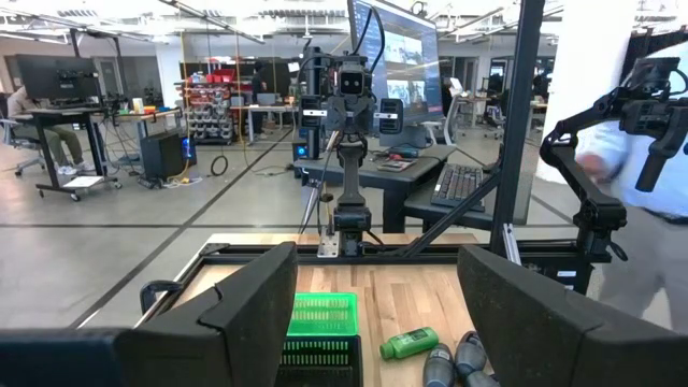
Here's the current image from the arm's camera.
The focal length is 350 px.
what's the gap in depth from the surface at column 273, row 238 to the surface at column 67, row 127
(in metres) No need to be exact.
2.9 m
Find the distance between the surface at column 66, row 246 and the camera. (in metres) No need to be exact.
2.6 m
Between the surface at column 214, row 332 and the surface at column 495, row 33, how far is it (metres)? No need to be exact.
5.3 m
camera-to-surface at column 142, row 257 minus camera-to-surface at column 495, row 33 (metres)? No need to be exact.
-2.0 m
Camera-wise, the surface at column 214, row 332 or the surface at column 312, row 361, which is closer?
the surface at column 214, row 332
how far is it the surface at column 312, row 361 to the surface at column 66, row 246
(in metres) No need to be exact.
3.0 m
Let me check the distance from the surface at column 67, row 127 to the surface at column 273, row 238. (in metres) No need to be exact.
4.2 m
